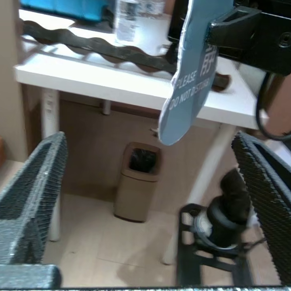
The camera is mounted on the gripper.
**Ignore everything else; how wide is the small bin seen at (138, 181)?**
15.0 cm

**Estimate the physical length of the small bin seen at (138, 181) from the picture.**
35.3 cm

**The white table seen at (119, 84) vs the sign seen at (193, 81), which is nearer the lens?**
the sign

**What's the depth to the small bin seen at (138, 181)?**
104.7 cm

